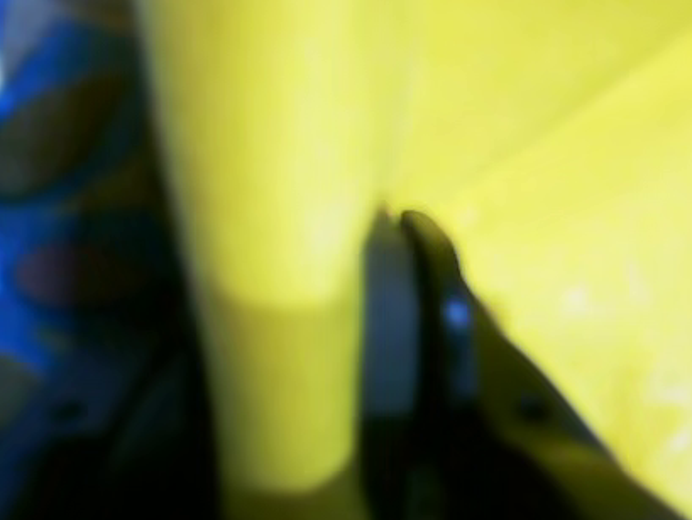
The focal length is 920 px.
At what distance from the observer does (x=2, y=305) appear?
0.349 feet

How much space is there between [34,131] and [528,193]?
76 mm

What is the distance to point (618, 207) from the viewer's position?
0.152m

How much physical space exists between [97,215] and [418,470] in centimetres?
4.9

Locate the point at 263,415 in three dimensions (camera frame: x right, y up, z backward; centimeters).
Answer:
(-0.8, -1.6, -9.2)

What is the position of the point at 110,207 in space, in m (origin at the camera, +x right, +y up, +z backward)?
(-0.029, 0.006, -0.112)

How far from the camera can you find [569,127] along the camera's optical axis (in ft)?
0.489

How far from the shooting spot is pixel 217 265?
0.091 m

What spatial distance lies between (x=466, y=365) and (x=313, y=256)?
19mm

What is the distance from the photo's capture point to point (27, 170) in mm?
105

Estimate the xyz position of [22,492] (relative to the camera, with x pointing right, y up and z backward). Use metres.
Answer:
(-0.027, -0.020, -0.075)

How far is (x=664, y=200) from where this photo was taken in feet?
0.516

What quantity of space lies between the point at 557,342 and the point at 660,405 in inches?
1.20

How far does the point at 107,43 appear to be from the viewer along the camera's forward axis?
0.353ft

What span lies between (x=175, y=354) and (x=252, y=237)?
1.6 cm

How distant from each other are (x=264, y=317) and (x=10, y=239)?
35 mm

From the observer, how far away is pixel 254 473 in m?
0.093

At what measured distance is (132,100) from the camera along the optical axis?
0.111 metres
